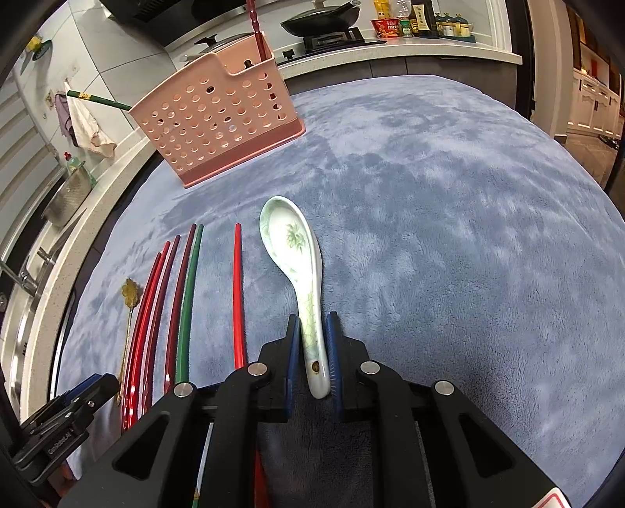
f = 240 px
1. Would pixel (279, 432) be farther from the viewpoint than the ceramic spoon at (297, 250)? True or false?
False
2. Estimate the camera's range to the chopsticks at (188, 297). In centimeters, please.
The range from the camera to the chopsticks at (188, 297) is 16.1 centimeters.
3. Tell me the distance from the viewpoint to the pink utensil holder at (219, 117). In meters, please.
The pink utensil holder at (219, 117) lies at roughly 0.227 meters from the camera.
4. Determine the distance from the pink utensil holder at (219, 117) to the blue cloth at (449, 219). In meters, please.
The straight-line distance between the pink utensil holder at (219, 117) and the blue cloth at (449, 219) is 0.256 meters.
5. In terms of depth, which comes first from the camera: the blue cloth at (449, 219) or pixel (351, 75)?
Between the blue cloth at (449, 219) and pixel (351, 75), the one closer to the camera is the blue cloth at (449, 219).
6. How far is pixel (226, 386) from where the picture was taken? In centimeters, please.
Looking through the camera, pixel (226, 386) is about 6.5 centimeters away.
